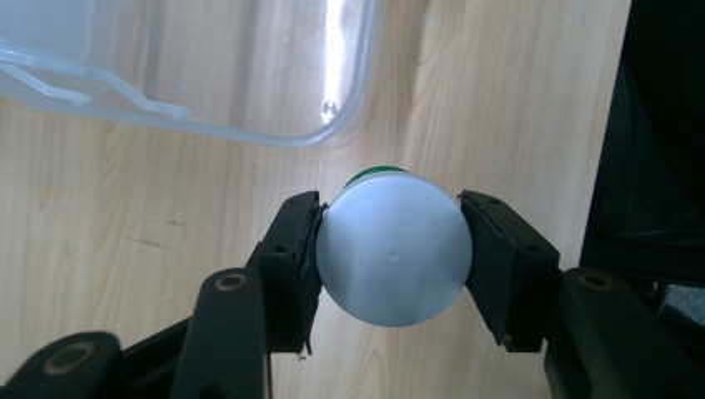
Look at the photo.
- the small bottle at <393, 250> distance from lens: 8cm
- camera depth of the point at <428, 241>: 8cm
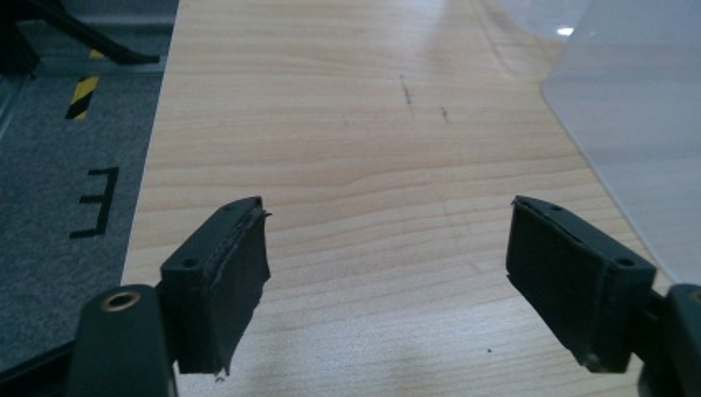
- the yellow-black striped marker at <81, 95> distance from lens: 107cm
- camera depth of the point at <410, 296>: 15cm
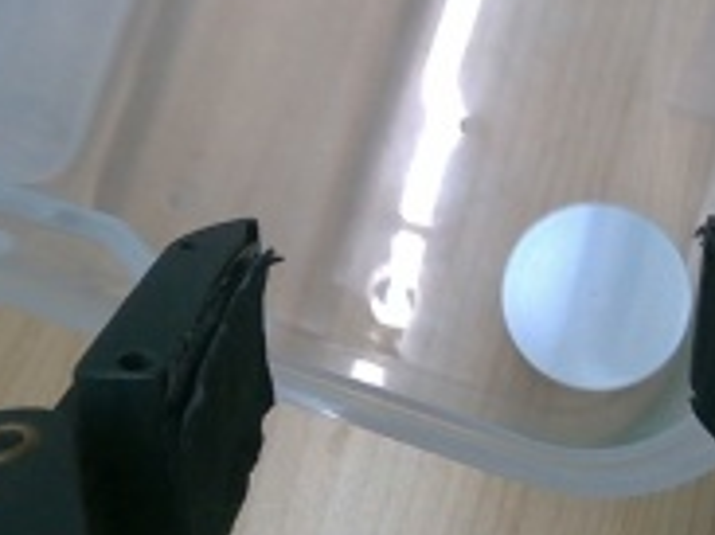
- the point at <205, 130> distance from lens: 26cm
- camera depth of the point at <263, 76>: 26cm
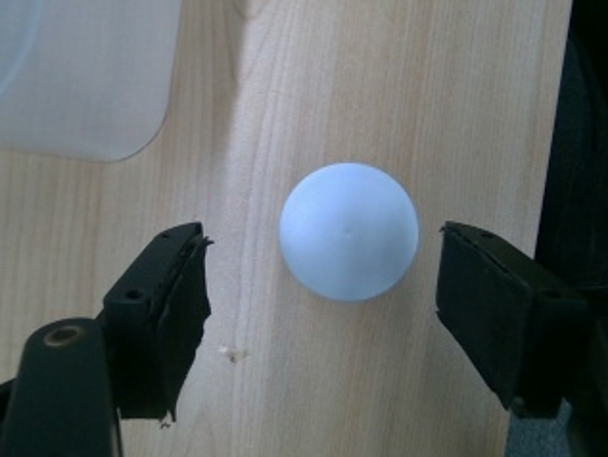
- the white ball at <348, 231> distance from lens: 12cm
- camera depth of the point at <231, 369>: 18cm
